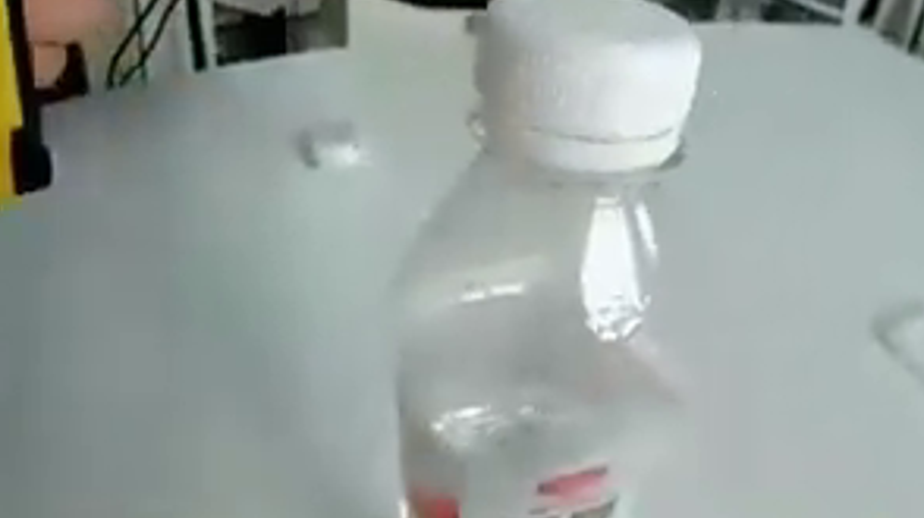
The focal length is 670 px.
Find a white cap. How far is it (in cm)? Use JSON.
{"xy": [583, 70], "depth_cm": 8.4}
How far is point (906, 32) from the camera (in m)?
2.802
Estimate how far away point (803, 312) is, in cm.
31.7
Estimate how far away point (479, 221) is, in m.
0.105
